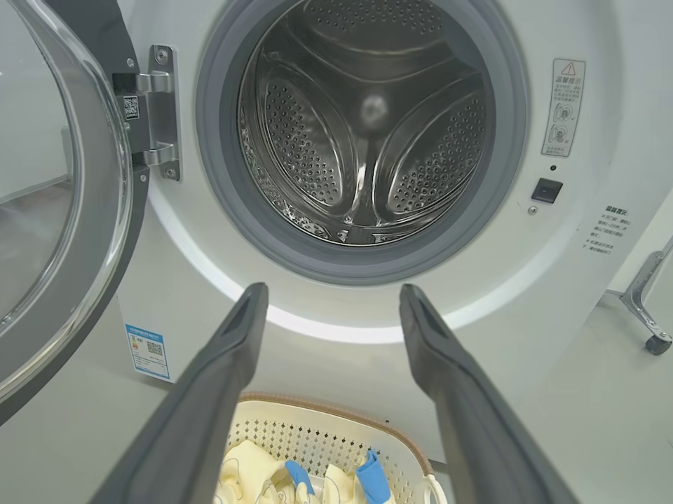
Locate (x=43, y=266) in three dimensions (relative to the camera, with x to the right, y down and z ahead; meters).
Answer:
(-0.230, 0.011, 0.262)

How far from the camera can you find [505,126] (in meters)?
0.300

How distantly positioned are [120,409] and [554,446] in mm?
737

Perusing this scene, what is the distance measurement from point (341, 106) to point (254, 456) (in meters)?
0.534

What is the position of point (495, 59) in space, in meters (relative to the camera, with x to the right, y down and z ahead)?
(0.130, -0.157, 0.276)

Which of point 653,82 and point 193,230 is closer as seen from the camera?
point 653,82

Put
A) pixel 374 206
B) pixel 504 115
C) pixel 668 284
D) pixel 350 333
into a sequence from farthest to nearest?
pixel 668 284, pixel 374 206, pixel 350 333, pixel 504 115

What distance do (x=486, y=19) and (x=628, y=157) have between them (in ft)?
0.538

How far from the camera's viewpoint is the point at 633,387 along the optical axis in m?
0.785

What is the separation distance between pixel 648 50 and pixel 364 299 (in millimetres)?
341

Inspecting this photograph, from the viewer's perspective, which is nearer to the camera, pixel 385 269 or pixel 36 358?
pixel 36 358

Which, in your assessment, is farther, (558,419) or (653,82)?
(558,419)

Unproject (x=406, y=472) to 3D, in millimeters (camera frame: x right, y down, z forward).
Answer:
(84, 267, 422)

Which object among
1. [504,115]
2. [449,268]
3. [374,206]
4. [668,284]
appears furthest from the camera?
[668,284]

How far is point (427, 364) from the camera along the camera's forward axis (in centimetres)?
8.8

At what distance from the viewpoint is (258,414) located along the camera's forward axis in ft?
1.495

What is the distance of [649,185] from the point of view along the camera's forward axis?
290mm

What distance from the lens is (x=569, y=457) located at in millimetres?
606

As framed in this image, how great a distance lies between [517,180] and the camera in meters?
0.325

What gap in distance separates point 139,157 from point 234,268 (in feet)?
0.549

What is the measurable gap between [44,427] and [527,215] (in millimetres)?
699

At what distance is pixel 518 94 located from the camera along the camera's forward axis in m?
0.289

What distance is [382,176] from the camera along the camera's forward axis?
0.607 metres
